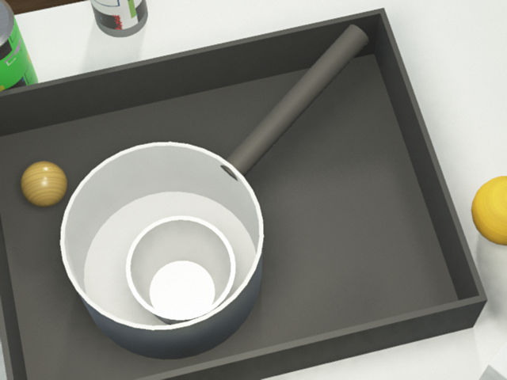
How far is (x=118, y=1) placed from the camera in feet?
3.523

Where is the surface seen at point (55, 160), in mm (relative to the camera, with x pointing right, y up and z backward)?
(-190, 29, -1071)

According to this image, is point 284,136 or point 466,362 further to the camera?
point 284,136

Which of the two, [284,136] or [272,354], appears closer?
[272,354]

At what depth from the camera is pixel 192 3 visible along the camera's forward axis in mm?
1147

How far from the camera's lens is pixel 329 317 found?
1.000 meters

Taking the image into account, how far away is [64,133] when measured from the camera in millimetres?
1083

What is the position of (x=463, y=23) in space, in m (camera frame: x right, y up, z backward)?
(0.213, 0.169, -1.132)

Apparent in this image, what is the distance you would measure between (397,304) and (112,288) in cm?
25.7

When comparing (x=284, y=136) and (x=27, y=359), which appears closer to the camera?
(x=27, y=359)

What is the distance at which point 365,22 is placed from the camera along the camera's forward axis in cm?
105.8

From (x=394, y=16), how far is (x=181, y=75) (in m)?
0.234

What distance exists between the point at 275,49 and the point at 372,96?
110 mm

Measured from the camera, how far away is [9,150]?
3.530 feet

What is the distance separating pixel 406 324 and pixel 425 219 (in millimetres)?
137

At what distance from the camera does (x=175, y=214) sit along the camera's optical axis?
40.96 inches

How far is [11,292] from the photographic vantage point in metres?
1.005
